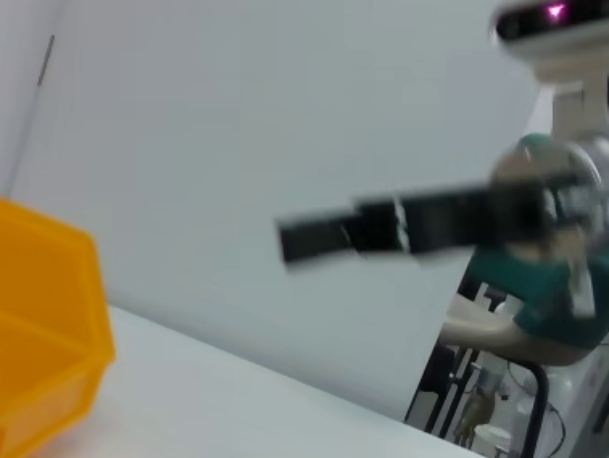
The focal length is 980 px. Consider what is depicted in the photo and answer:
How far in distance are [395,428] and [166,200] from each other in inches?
10.91

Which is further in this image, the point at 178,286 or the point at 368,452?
the point at 178,286

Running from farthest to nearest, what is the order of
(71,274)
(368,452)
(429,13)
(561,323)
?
1. (561,323)
2. (429,13)
3. (368,452)
4. (71,274)

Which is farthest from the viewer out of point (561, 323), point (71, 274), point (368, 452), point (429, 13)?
point (561, 323)

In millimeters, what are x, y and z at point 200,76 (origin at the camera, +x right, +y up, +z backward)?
(-89, 130, -843)

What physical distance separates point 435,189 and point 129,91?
0.904ft

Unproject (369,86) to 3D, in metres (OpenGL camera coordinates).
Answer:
(0.053, 0.117, -0.826)

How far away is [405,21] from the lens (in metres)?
0.82

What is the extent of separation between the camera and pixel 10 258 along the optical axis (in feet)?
1.76

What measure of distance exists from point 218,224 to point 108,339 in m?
0.32

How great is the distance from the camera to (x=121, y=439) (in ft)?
1.93

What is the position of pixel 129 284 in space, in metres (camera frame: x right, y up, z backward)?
(-0.157, -0.050, -0.872)

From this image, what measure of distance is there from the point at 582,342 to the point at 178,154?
0.84m

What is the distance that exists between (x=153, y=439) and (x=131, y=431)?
0.59 inches

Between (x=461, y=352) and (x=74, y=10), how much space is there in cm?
192.9

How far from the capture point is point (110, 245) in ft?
2.86

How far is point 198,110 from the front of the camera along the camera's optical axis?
2.778 feet

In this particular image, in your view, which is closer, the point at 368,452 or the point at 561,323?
the point at 368,452

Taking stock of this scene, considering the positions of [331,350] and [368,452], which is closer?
[368,452]

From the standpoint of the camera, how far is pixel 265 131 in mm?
841

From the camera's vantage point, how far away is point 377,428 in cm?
78.0

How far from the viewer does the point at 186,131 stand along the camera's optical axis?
33.47 inches

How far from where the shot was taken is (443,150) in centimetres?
82.5
